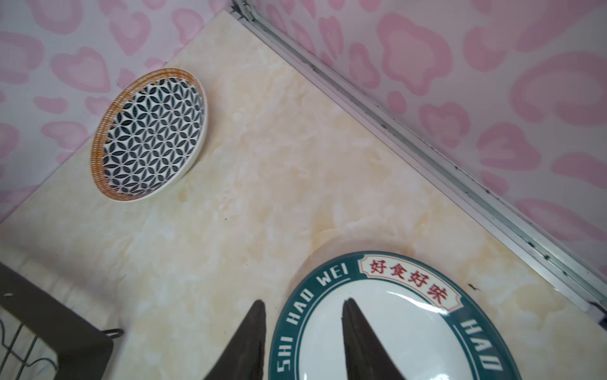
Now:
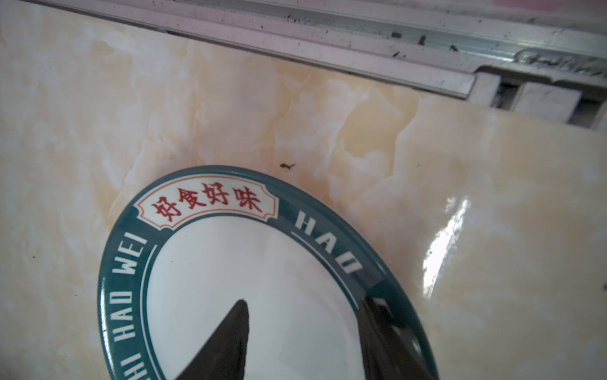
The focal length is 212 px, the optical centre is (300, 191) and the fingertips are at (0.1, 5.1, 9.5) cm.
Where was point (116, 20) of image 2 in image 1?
[391, 148]
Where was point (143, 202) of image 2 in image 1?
[371, 257]
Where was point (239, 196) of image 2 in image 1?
[433, 289]
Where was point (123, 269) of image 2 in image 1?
[321, 280]
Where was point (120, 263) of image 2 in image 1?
[323, 276]
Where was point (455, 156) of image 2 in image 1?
[580, 343]
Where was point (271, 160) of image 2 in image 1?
[463, 278]
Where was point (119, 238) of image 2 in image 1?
[336, 263]
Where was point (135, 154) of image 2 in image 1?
[364, 215]
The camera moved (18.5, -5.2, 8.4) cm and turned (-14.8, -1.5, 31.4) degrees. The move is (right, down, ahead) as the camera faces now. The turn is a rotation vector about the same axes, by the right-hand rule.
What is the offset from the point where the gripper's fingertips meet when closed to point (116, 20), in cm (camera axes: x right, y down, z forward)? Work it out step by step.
Same point in image 1: (391, 148)
Lens distortion: small
With the camera's turn undone = (391, 148) rotated by (14.8, 1.5, -31.4) degrees = (352, 38)
Disparity in x = 352 − 116 = 236 px
Pixels from centre = 352 − 300 = 52 px
Depth = (focal length × move right − pixels from centre × move ahead) ÷ disparity = (212 × 18.5 − 52 × 8.4) ÷ 236 = (3922 − 436.8) ÷ 236 = 3485.2 ÷ 236 = 14.8 cm
Right of the camera ≈ -12.9 cm
Down from the camera ≈ -11.2 cm
Offset = (right, down, depth) − fingertips = (-12.9, -11.2, 14.8) − (0.1, 5.1, 9.5) = (-13.0, -16.3, 5.3) cm
Would the fingertips close on that exact spot? no
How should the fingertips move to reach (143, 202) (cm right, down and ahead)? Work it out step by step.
Same point in image 1: (371, 257)
Lens distortion: small
With the camera's turn undone = (371, 257) rotated by (14.8, 1.5, -31.4) degrees = (385, 156)
Disparity in x = 385 − 143 = 242 px
Pixels from centre = 385 − 300 = 85 px
Depth = (focal length × move right − pixels from centre × move ahead) ÷ disparity = (212 × 18.5 − 85 × 8.4) ÷ 242 = (3922 − 714) ÷ 242 = 3208 ÷ 242 = 13.3 cm
Right of the camera = (x − centre x) × depth ÷ focal length = (143 − 300) × 13.3 ÷ 212 = -9.8 cm
Down from the camera = (y − centre y) × depth ÷ focal length = (202 − 191) × 13.3 ÷ 212 = 0.7 cm
Offset = (right, down, depth) − fingertips = (-9.8, 0.7, 13.3) − (0.1, 5.1, 9.5) = (-9.9, -4.4, 3.8) cm
Would the fingertips close on that exact spot? no
